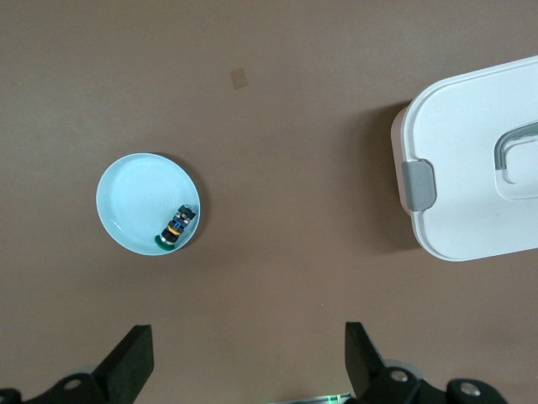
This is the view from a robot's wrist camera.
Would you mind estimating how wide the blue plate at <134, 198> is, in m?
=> 0.185m
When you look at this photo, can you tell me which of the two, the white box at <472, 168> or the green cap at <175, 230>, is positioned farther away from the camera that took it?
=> the green cap
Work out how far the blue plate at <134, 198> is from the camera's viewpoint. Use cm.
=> 58.6cm
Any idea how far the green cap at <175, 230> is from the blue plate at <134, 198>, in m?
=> 0.103m
